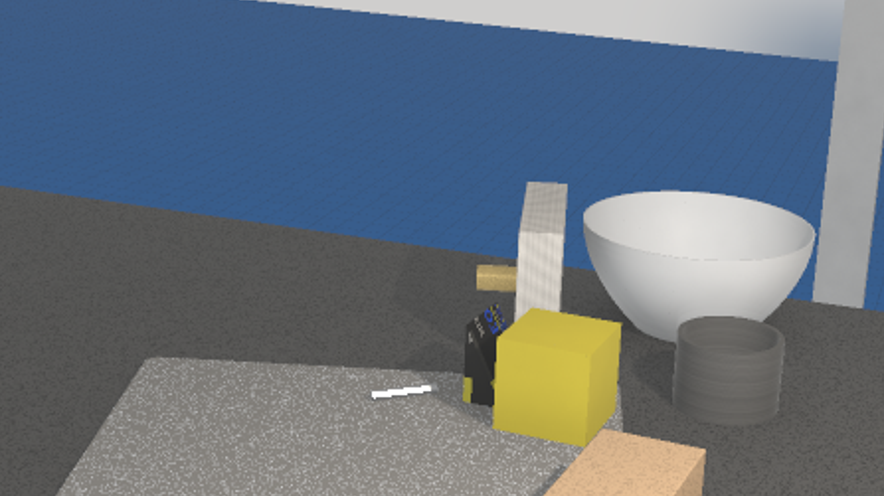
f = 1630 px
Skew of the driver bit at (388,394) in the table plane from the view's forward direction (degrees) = 69
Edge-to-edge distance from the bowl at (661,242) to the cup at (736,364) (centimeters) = 3.2
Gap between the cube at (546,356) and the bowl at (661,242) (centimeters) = 9.9
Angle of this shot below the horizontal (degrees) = 18
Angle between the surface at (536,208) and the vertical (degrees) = 90
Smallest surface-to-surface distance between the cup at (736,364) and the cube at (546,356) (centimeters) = 4.2
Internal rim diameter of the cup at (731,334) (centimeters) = 6.2
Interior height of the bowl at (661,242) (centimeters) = 7.3
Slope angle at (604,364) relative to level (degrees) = 90
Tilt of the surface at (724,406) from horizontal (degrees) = 90
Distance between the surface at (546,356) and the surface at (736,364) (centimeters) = 12.5
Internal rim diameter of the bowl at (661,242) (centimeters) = 16.4
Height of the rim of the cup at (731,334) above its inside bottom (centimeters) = 4.2
